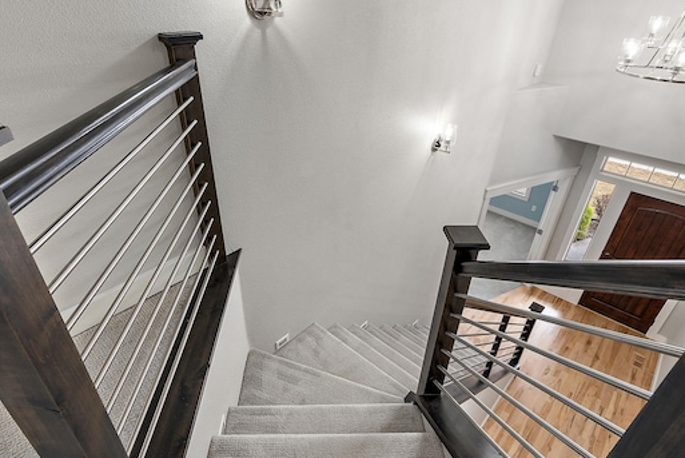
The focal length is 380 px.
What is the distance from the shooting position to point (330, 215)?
278cm

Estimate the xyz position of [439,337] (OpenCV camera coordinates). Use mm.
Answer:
(394, 441, 1585)

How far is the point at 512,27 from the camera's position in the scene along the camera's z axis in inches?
150

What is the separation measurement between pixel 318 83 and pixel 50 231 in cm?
183

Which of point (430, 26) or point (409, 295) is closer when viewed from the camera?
point (430, 26)

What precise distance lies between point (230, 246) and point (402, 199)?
186 centimetres

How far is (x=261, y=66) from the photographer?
1864 mm

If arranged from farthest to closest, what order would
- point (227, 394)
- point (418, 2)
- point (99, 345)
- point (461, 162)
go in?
point (461, 162)
point (418, 2)
point (227, 394)
point (99, 345)

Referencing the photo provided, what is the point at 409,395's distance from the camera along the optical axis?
182 centimetres

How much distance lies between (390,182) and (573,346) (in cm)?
352

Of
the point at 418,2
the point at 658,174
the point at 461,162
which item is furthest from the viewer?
the point at 658,174

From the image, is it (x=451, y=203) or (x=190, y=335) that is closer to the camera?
(x=190, y=335)

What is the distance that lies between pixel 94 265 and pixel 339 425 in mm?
1254

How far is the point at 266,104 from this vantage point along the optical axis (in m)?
1.97

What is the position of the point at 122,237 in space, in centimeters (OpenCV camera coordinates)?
(-93, 3, 158)

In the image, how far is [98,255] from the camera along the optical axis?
1.52 meters

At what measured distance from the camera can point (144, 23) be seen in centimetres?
135

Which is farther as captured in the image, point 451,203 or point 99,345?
point 451,203

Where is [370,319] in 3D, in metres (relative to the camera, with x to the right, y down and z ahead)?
(0.27, 0.91, 3.85)

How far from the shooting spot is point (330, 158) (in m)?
2.55

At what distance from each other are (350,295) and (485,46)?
258 centimetres

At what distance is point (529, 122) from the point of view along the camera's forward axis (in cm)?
473

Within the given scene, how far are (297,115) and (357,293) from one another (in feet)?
5.99
